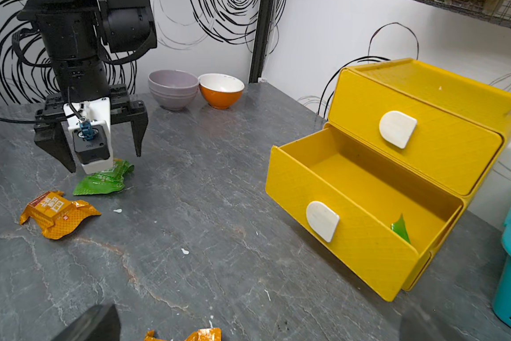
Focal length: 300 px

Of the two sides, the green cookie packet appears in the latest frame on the left.
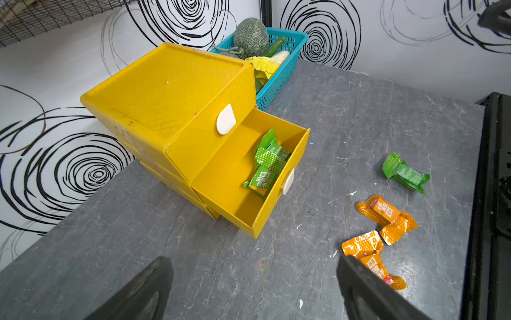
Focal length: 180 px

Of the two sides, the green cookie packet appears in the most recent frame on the right.
